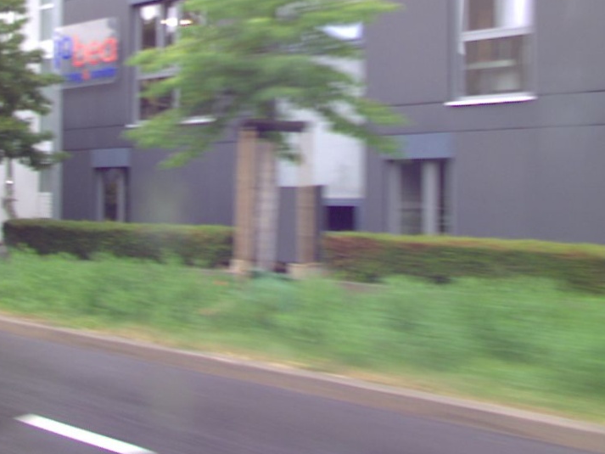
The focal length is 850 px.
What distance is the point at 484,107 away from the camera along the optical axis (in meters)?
13.3

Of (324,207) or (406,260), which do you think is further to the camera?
(324,207)

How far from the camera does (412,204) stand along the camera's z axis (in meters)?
15.4

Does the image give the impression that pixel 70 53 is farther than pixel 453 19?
Yes

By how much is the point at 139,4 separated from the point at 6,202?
693 centimetres

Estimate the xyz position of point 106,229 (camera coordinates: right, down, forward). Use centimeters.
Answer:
(-402, 5, 1712)

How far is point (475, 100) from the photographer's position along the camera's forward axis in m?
13.6

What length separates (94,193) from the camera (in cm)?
1898

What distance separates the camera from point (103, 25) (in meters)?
18.6

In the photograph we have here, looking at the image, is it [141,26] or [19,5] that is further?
[141,26]

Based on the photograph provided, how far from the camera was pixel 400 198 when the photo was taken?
14579 millimetres

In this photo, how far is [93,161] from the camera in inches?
743

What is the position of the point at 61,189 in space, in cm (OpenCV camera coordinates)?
(-567, -85, 1956)

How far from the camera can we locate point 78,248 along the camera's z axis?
1728 cm

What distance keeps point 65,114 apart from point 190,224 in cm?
468

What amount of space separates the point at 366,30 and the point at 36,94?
8418mm

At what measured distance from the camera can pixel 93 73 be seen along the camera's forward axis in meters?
18.8

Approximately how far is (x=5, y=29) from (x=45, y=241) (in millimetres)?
6041

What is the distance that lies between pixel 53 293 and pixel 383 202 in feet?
20.8

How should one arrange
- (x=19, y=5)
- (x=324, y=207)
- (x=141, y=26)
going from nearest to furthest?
1. (x=19, y=5)
2. (x=324, y=207)
3. (x=141, y=26)

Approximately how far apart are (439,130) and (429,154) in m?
0.41

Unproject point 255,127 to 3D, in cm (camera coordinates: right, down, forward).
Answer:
(-47, -95, 825)

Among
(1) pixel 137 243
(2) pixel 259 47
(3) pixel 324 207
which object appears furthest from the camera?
(1) pixel 137 243
